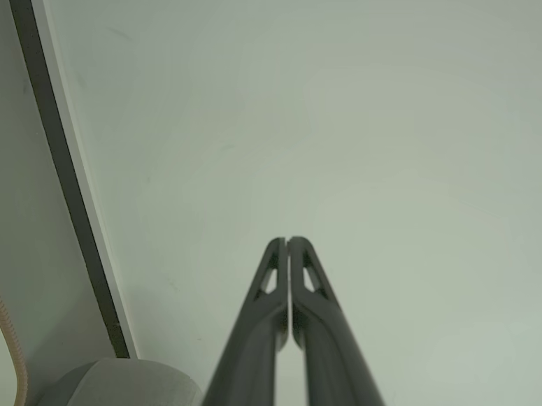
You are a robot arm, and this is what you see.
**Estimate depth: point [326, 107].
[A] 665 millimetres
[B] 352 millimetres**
[A]

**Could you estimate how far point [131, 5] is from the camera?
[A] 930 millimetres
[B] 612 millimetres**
[B]

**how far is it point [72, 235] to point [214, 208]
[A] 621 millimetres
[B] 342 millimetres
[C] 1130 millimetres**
[B]

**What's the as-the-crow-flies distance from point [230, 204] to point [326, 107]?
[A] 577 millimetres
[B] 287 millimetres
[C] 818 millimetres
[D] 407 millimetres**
[B]

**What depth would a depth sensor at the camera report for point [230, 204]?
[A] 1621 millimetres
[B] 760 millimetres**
[B]

